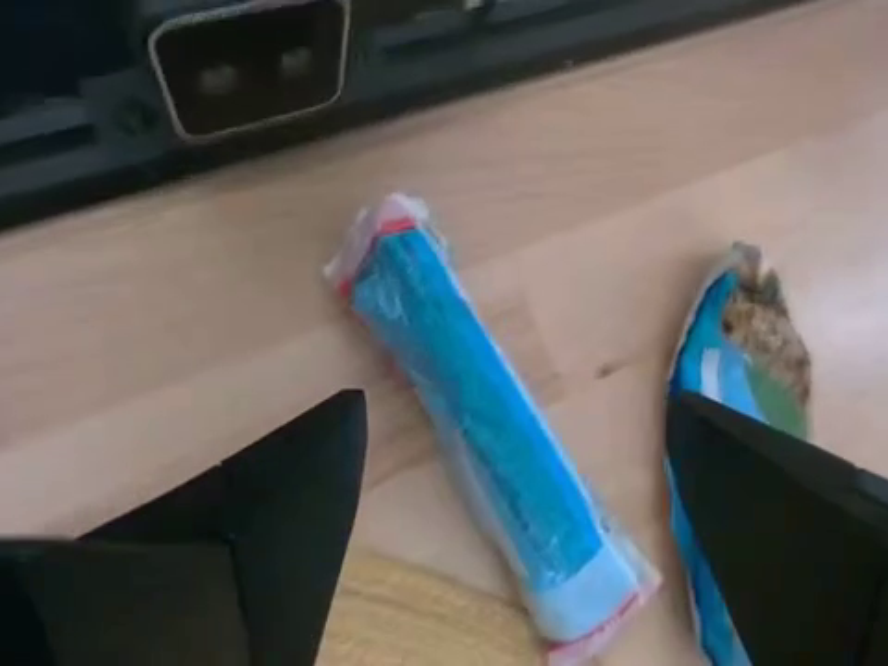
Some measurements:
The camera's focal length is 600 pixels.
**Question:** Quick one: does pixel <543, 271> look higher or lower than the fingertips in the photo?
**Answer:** Pixel <543, 271> is higher in the photo.

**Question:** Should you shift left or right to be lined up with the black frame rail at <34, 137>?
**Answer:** Confirmed: left.

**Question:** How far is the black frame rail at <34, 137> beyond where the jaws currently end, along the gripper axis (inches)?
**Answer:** 2.2 in more.

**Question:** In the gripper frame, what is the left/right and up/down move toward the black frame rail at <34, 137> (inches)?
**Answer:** Move the gripper 4.5 in left and 1.9 in up.

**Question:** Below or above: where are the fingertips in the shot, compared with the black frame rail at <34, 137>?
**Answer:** In the shot, the fingertips are below the black frame rail at <34, 137>.

